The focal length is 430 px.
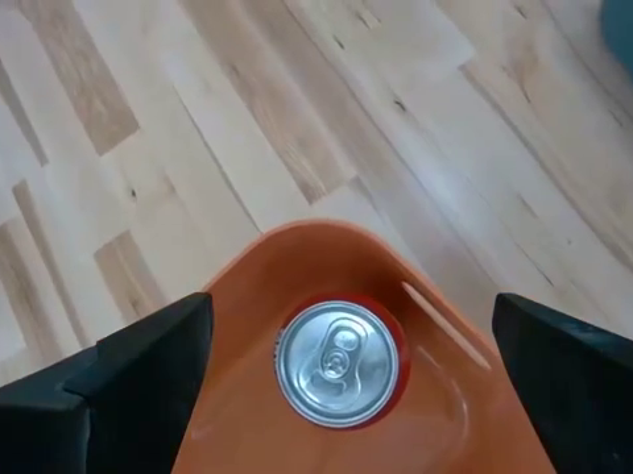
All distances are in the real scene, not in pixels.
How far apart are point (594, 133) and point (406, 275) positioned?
0.21m

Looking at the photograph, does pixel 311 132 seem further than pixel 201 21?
No

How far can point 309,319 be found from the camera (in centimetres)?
19.4

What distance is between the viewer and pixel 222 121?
365 millimetres

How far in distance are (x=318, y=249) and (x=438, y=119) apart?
167mm

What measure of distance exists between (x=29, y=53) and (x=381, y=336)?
1.464 ft

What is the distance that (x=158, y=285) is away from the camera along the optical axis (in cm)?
34.9

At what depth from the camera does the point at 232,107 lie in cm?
36.5

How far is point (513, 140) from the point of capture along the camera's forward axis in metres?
0.32

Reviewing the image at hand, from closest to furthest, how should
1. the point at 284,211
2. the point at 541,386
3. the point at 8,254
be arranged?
the point at 541,386 < the point at 284,211 < the point at 8,254

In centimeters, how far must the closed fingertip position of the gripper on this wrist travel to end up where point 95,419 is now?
6.5

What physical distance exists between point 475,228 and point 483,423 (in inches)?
5.25

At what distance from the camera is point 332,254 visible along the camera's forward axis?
0.24 m

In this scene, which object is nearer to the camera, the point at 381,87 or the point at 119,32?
the point at 381,87

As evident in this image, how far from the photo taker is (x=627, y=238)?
293 millimetres

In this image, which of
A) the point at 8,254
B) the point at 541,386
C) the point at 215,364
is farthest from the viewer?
the point at 8,254

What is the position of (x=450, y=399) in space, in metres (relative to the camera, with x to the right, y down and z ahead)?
(0.092, 0.112, 0.293)

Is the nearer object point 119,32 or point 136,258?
point 136,258

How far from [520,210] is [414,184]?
77 mm

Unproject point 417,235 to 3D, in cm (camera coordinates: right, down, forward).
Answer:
(7.5, -0.1, 31.9)

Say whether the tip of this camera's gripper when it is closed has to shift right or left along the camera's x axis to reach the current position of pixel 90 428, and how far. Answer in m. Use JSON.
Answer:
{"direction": "left", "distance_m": 0.042}

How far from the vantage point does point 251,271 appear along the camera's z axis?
0.755 ft

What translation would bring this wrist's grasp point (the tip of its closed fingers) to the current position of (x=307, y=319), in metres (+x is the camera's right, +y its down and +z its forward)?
(-0.014, 0.018, 0.085)

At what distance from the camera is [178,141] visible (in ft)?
1.21

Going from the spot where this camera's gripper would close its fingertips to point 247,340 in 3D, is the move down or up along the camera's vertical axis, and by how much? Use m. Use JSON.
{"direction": "down", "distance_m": 0.056}

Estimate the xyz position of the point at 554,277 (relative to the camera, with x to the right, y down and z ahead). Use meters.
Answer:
(0.165, 0.028, 0.297)

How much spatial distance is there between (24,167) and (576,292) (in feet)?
1.55
